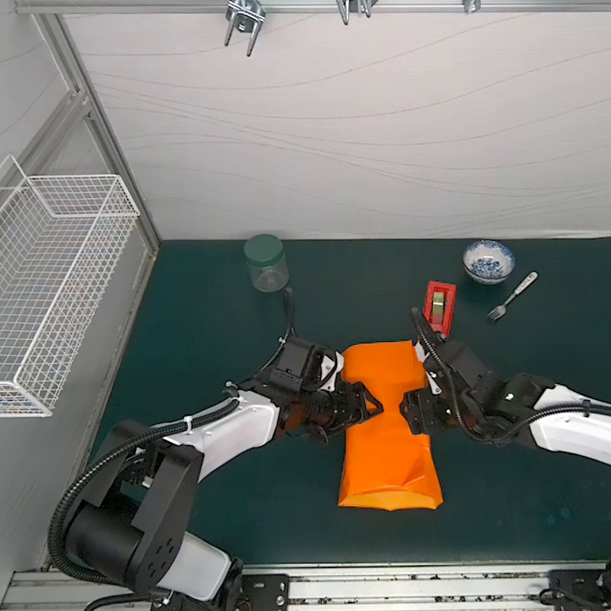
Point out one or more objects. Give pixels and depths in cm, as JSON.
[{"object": "silver fork", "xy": [499, 312], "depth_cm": 111.5}, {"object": "blue white ceramic bowl", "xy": [488, 261], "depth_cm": 118.2}, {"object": "green lid glass jar", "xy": [265, 257], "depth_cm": 107.4}]
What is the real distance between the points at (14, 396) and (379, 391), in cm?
53.2
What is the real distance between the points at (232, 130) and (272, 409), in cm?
64.9
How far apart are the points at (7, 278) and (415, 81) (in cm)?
75.0
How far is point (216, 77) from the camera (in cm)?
95.7
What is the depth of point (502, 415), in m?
0.61
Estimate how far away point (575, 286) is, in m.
1.16
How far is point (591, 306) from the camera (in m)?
1.14
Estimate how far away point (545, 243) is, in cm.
130.1
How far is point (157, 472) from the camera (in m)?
0.49
